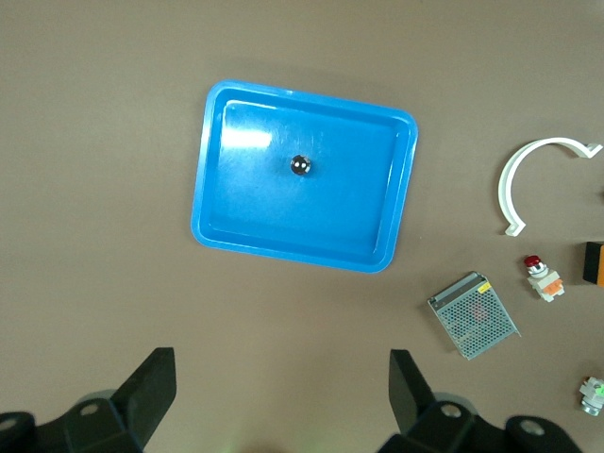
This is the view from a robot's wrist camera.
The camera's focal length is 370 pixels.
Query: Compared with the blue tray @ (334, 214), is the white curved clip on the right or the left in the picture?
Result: right
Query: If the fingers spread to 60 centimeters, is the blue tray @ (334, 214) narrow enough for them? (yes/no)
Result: yes
